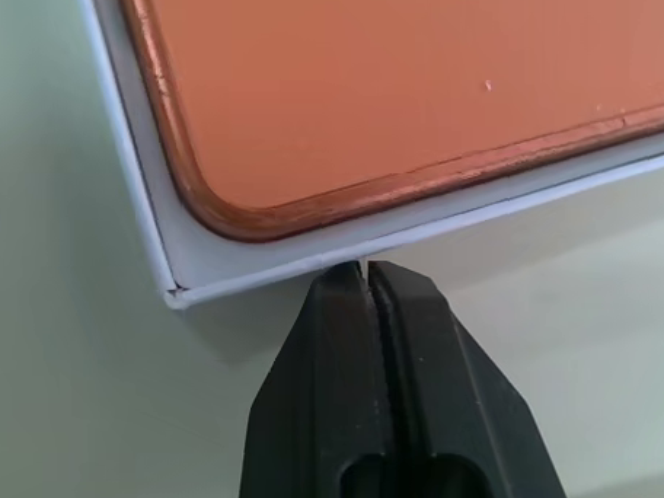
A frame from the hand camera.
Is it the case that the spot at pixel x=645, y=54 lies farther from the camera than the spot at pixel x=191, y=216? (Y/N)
Y
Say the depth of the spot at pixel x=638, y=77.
10.7 cm
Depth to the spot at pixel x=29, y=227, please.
9.6 cm
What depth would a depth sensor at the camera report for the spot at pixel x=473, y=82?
9.9 cm
